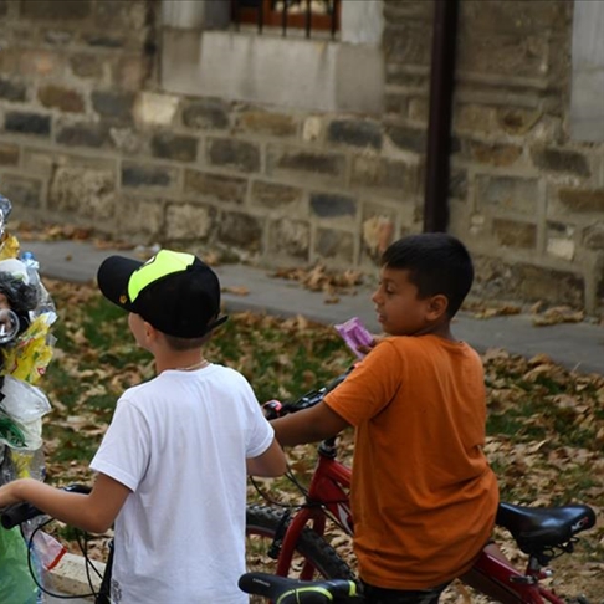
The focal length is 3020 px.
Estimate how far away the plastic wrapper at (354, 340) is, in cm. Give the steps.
Edges: (337, 324), (364, 356)
Real size ~ 11.5 cm
Apparent size = sqrt((364 - 337)**2 + (356 - 324)**2) = 42 px
Depth = focal length * real size / apparent size = 3020 * 11.5 / 42 = 826.9 cm
